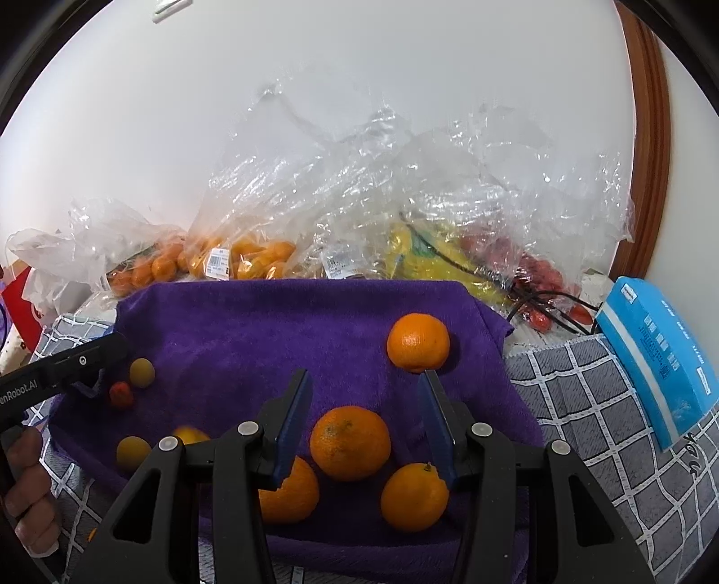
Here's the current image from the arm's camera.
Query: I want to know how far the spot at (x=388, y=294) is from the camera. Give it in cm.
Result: About 23.5 centimetres.
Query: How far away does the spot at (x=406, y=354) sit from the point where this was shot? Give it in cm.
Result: About 17.7 centimetres.
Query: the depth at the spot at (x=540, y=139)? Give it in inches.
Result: About 6.3 inches.
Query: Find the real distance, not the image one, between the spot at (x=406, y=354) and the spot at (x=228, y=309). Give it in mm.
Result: About 174 millimetres.
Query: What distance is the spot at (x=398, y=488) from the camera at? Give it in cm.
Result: About 10.3 centimetres.
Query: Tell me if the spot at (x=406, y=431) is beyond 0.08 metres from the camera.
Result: Yes.
